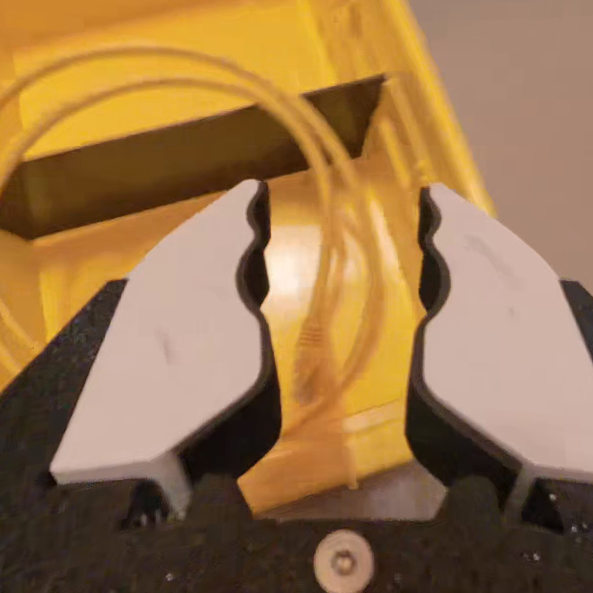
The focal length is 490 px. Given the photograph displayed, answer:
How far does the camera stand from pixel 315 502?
0.243 meters

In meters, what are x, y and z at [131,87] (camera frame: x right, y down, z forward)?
(-0.078, -0.104, 0.234)

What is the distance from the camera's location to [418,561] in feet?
0.173

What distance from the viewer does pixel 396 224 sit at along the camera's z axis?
24.3cm

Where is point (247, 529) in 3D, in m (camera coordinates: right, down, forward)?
(-0.005, 0.024, 0.057)

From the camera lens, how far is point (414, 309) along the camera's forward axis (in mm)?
250

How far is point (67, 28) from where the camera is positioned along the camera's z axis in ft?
0.955

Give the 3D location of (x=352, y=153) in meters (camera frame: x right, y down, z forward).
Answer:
(0.032, -0.081, 0.259)

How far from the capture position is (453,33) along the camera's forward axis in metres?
0.278

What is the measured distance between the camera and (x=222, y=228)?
0.350ft

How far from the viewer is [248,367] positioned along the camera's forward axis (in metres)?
0.078

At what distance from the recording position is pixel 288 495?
0.645 feet
